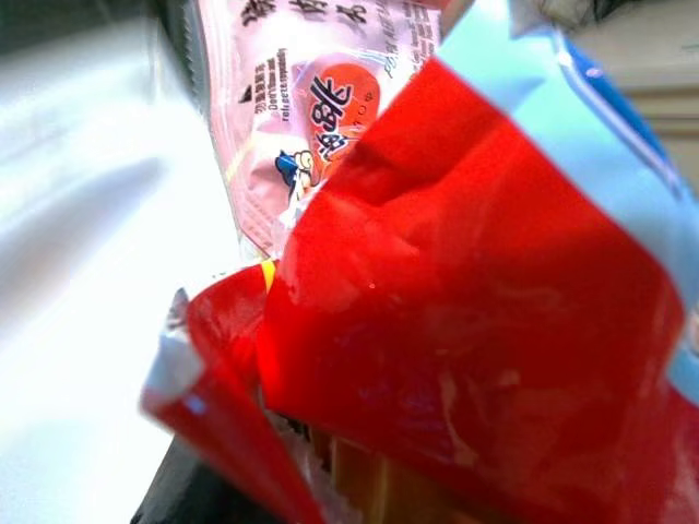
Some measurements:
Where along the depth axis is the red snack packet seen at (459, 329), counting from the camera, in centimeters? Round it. 6 centimeters
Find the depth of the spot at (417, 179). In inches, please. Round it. 3 inches
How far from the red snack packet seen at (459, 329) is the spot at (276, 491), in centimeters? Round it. 3 centimeters
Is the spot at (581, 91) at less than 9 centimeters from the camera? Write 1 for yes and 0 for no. 1
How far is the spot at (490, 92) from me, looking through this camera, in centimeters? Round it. 7 centimeters
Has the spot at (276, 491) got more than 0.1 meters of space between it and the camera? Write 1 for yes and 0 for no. 0
